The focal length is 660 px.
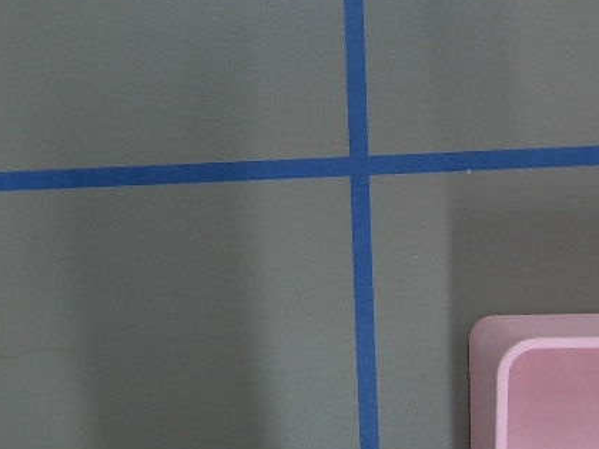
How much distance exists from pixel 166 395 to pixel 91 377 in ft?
0.134

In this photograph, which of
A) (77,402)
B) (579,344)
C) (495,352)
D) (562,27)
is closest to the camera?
(579,344)

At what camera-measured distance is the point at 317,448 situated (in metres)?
0.350

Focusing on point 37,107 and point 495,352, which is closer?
point 495,352

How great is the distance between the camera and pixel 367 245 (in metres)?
0.345

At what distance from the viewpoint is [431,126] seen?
1.118ft

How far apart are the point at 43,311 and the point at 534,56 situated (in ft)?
0.953

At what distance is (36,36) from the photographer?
13.90 inches

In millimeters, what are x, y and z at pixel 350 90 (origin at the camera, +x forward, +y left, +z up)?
(343, -26, 70)

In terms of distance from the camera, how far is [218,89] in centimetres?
34.8

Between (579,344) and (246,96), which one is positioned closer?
(579,344)

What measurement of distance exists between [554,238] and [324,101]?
0.457 feet

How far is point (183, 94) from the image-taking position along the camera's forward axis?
0.349 meters

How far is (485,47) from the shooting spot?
0.338 metres

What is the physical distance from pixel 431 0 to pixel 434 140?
7.2 centimetres

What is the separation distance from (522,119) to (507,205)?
1.80 inches

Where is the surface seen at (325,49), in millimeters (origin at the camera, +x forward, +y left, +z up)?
(343, -14, 91)

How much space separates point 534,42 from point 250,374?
22.8cm

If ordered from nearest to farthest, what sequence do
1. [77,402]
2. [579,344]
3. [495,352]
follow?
[579,344] → [495,352] → [77,402]

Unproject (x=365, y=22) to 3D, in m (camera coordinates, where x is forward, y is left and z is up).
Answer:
(0.342, -0.034, 0.105)

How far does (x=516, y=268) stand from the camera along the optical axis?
340mm

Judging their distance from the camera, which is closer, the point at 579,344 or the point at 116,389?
the point at 579,344

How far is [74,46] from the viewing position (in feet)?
1.154
